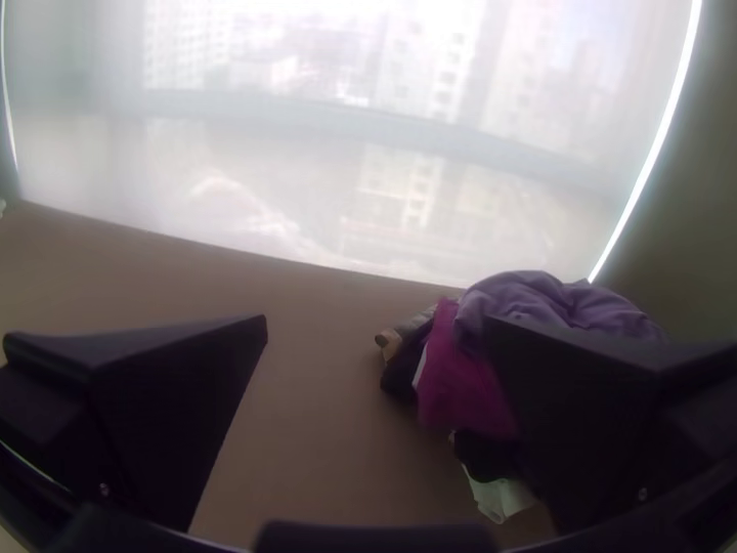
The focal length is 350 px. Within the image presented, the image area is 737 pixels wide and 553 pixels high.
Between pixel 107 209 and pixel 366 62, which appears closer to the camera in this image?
pixel 366 62

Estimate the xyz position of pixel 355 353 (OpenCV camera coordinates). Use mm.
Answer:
(-17, 104, 465)

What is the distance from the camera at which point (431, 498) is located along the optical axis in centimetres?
32.4

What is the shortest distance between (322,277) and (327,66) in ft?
1.258

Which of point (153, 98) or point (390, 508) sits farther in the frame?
point (153, 98)

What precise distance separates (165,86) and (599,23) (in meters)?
0.910

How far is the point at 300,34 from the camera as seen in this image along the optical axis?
520mm

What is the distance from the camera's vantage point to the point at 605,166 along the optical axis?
2.001 feet

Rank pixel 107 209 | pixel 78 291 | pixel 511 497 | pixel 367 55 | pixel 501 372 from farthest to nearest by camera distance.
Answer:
pixel 107 209 → pixel 367 55 → pixel 78 291 → pixel 511 497 → pixel 501 372

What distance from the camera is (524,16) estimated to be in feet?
1.479

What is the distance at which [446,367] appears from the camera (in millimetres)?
328

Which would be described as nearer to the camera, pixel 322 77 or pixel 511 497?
pixel 511 497

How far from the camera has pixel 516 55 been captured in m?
0.501

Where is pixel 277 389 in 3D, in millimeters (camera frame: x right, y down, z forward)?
(-110, 139, 405)

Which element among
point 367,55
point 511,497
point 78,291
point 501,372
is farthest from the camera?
point 367,55

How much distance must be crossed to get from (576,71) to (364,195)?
1.674ft

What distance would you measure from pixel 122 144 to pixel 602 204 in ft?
3.886

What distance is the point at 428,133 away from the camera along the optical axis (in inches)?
24.57

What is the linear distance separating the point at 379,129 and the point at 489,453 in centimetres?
57.1

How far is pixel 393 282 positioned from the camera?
586 mm

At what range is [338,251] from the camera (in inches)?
32.47

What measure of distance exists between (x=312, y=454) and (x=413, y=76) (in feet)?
1.992

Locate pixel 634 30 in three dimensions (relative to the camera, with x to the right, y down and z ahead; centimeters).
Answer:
(52.7, -46.4, 40.9)
